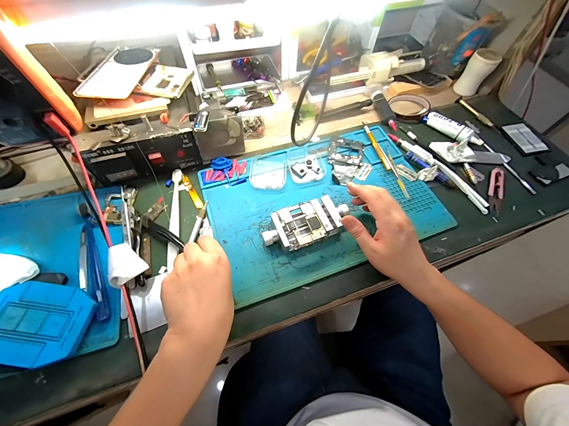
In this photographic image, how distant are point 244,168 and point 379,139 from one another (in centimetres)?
27.4

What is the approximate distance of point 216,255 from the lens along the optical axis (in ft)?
0.901

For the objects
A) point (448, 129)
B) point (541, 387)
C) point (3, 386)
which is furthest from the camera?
point (448, 129)

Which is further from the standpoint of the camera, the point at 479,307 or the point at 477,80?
the point at 477,80

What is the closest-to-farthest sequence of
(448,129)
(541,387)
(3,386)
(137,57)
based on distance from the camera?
(3,386) → (541,387) → (137,57) → (448,129)

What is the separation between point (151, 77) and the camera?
384mm

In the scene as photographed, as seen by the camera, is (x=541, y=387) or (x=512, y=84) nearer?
(x=541, y=387)

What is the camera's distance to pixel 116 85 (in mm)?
347

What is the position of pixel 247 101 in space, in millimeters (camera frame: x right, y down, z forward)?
(-82, -248, 534)

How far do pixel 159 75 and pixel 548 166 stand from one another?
0.713 metres

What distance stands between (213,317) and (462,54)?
705mm

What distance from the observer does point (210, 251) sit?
0.279 meters

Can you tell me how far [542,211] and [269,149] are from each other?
482 millimetres

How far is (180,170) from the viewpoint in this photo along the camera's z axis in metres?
0.420

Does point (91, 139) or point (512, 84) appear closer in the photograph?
point (91, 139)

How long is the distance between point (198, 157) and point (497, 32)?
0.670 metres

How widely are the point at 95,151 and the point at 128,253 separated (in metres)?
0.154

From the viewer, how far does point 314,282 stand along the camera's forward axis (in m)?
0.342

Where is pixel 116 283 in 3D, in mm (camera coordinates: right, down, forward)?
(-206, 86, 296)

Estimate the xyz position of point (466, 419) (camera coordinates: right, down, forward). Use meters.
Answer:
(0.596, 0.675, 0.791)

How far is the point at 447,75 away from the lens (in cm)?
57.9

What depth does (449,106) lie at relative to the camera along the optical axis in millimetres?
553

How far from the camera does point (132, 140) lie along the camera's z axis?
34.8 centimetres
